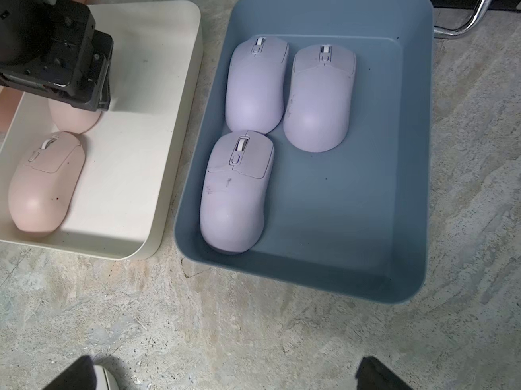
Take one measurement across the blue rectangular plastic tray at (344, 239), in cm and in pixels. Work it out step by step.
True size ≈ 19.0 cm
Edge pixels: (198, 140), (429, 147)
Size in the image = sqrt((429 - 198)^2 + (147 - 140)^2) = 231 px
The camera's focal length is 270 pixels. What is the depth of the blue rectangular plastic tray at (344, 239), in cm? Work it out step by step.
Depth = focal length * true size / size in the image = 270 * 19.0 / 231 = 22.2 cm
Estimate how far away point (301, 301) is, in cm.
22.9
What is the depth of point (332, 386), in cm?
20.9
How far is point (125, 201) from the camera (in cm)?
28.7
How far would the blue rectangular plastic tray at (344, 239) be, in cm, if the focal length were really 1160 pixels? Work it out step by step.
Depth = focal length * true size / size in the image = 1160 * 19.0 / 231 = 95.4 cm
